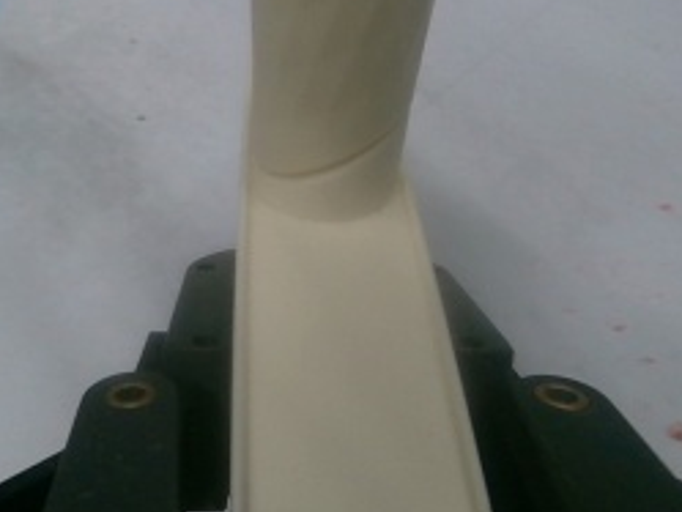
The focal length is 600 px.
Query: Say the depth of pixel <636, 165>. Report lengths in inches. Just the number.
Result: 8.4
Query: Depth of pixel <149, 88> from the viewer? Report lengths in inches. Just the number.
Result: 9.7
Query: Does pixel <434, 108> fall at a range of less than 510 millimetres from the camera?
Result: Yes.
